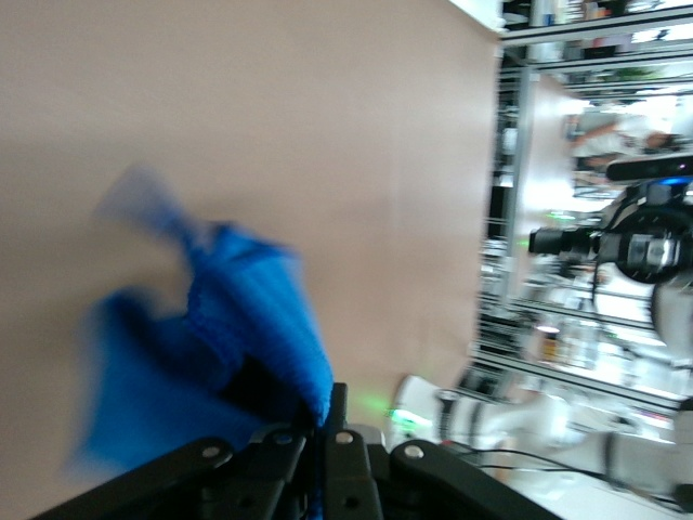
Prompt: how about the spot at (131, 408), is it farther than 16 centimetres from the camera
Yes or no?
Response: Yes

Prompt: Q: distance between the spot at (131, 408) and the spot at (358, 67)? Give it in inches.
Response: About 25.8 inches

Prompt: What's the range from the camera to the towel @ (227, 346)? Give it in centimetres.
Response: About 20.6 centimetres

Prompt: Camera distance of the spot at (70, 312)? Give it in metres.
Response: About 0.381 metres

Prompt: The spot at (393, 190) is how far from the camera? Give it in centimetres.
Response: About 88.9 centimetres

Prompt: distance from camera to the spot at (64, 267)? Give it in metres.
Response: About 0.371 metres

